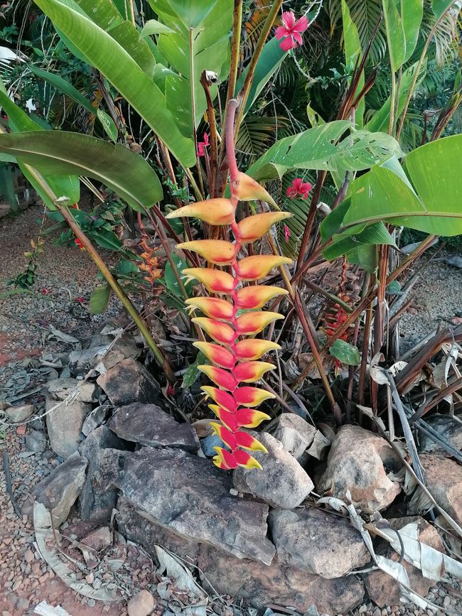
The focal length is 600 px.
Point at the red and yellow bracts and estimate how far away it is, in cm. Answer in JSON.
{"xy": [234, 317], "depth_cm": 98.1}
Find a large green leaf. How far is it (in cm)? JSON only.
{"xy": [325, 151], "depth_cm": 107.7}
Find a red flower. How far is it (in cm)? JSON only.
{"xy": [291, 30], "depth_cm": 127.3}
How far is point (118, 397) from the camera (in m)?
1.804
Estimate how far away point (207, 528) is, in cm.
138.9
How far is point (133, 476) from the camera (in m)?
1.486
